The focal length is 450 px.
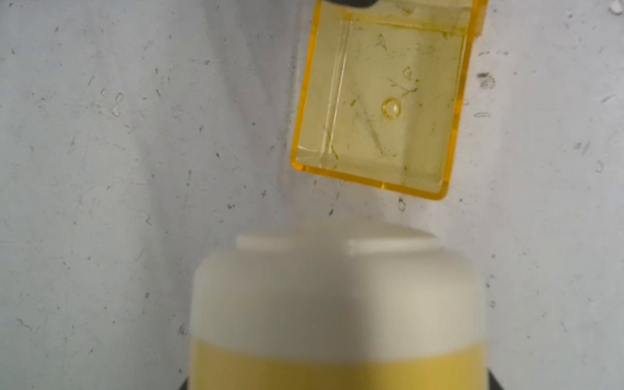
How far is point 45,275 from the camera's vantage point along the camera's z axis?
0.593 feet

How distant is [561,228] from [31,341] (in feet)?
0.620

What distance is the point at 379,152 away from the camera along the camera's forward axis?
14.5 centimetres

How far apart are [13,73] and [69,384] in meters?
0.116

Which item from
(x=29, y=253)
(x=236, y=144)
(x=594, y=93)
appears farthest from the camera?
(x=29, y=253)

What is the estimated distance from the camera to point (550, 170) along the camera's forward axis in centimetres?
13.2

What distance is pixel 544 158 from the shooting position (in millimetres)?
132

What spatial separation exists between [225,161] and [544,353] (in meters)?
0.112

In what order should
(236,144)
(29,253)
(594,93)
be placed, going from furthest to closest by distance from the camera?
(29,253) > (236,144) > (594,93)

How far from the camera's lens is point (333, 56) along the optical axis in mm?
147

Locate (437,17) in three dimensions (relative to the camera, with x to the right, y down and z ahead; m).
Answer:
(0.038, -0.051, 0.130)

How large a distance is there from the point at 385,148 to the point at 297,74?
0.126 ft

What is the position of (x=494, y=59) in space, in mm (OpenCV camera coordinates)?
(57, -40, 134)

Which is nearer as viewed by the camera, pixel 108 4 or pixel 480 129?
pixel 480 129

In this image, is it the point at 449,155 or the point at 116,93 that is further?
the point at 116,93

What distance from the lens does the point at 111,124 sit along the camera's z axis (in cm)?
17.2

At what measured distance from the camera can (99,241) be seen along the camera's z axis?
6.85 inches

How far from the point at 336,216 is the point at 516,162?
0.057 m

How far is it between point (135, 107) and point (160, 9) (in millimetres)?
36

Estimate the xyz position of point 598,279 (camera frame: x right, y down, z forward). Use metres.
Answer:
(0.080, 0.021, 0.130)

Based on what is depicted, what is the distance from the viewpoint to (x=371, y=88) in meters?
0.144

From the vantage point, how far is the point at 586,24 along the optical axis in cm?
12.7

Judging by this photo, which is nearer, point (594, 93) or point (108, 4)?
point (594, 93)
